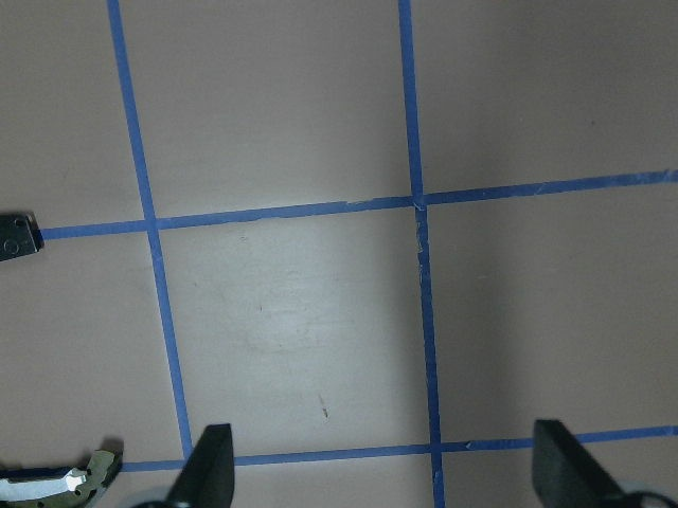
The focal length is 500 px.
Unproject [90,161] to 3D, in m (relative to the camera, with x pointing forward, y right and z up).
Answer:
(0.432, -0.225, 0.082)

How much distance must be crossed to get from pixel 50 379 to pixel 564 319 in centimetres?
49.7

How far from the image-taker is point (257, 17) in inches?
15.61

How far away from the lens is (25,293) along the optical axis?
46.6 centimetres

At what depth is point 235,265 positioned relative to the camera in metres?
0.45

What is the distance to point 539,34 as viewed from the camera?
392 mm

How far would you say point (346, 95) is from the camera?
41.0 cm

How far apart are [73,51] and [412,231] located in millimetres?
321

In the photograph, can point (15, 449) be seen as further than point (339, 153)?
Yes

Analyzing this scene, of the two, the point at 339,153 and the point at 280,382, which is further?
the point at 280,382

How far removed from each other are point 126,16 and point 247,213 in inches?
7.28

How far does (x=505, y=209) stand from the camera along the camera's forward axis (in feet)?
1.41

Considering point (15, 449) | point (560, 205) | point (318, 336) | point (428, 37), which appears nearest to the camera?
point (428, 37)

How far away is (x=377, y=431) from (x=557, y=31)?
0.39 m

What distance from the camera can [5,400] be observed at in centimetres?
49.3

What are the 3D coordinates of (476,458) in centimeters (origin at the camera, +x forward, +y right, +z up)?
(50.2, 13.0, -20.6)

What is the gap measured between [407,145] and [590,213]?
17.0 cm

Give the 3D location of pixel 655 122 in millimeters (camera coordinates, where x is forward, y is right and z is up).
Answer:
(407, 254, 110)

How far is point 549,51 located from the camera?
395mm

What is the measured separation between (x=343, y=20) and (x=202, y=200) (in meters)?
0.19

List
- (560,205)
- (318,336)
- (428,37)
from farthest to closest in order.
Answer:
1. (318,336)
2. (560,205)
3. (428,37)

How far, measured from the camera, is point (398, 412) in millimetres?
486

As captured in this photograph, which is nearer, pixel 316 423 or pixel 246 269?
pixel 246 269
